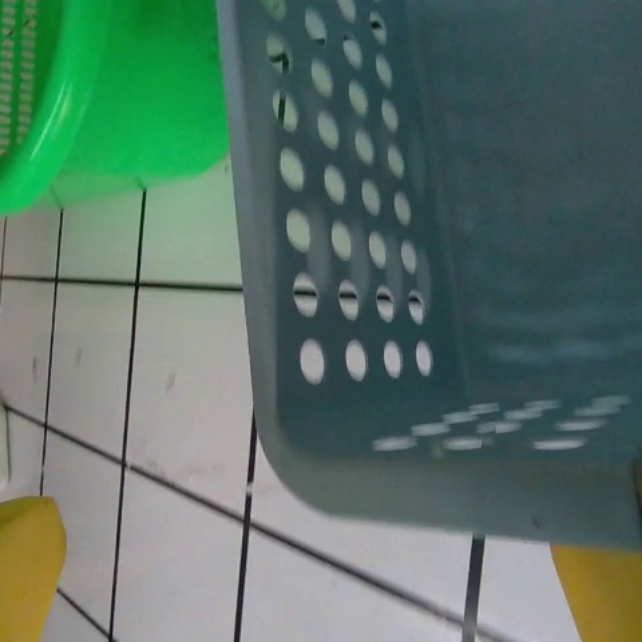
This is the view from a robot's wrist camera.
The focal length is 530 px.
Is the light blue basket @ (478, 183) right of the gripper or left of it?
right

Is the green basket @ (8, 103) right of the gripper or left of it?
left

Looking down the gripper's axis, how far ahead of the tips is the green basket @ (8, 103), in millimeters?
approximately 305 mm

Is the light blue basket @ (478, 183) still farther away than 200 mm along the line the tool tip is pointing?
no

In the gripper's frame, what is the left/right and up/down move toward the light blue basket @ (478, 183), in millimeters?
right: 55 mm, up: 39 mm

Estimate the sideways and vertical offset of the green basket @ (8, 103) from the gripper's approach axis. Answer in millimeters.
left: 190 mm, up: 50 mm

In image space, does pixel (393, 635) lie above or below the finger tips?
below

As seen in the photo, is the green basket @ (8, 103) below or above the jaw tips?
above

